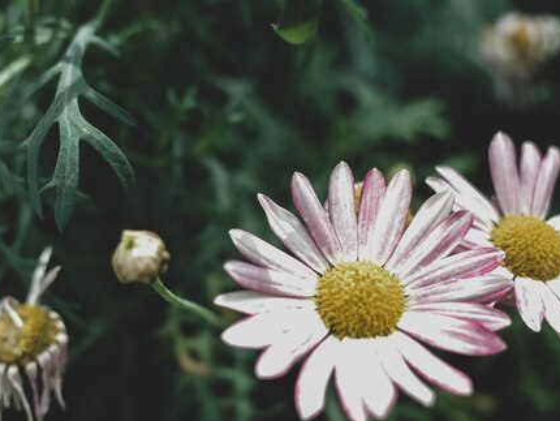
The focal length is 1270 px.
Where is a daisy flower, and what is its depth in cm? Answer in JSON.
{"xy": [364, 296], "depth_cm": 20.9}
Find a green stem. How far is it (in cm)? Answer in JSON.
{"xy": [186, 304], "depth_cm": 20.7}
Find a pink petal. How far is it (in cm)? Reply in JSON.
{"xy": [451, 334], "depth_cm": 19.4}
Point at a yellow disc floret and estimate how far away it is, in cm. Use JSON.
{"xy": [360, 300], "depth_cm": 20.9}
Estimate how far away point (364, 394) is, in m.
0.188
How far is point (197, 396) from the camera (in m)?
0.285
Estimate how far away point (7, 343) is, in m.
0.227
